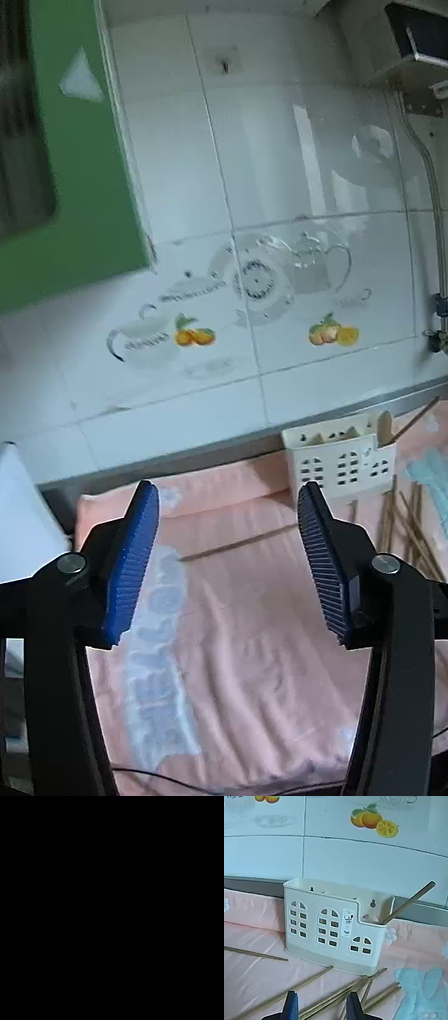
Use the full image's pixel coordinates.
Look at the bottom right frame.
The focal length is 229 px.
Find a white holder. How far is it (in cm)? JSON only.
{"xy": [332, 926], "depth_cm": 39.2}
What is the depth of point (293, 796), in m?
0.419
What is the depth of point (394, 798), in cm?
37.1
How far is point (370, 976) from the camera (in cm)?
41.3
